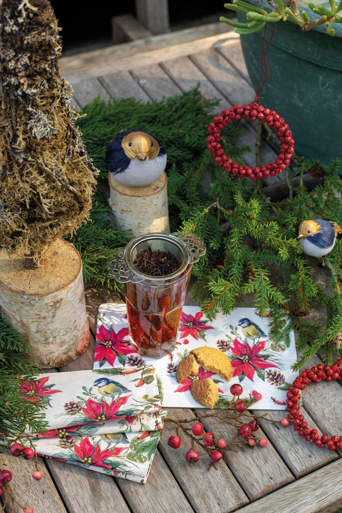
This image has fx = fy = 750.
(1) Could you tell me the width of the birch log located at column 140, row 206, in cm? Leave out the unit.
Solution: 7.9
(2) Estimate the glass tumbler's real width, not how big it looks in the image. I need it in cm. Leave out the unit.
Solution: 9.2
(3) Ignore everything else; how wide is the red beaded wreath located at column 254, row 115, in cm? Leave out the unit.
Solution: 10.6
(4) The glass tumbler, length end to end, in cm? Leave out the unit.
Solution: 14.1
(5) What's the distance to the red beaded wreath located at column 254, row 115 from the camera position, in cm? Leave out the unit.
Solution: 88.6
(6) What's your best estimate of how long the metal tea strainer is, in cm? Leave out the unit.
Solution: 11.0
